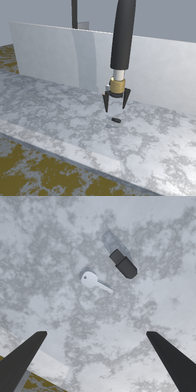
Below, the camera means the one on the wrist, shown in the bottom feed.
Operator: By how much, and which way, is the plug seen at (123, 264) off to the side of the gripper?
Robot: right by 3.7 centimetres
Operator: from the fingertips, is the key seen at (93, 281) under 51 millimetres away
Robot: no
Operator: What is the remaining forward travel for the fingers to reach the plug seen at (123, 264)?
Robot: 8.7 centimetres
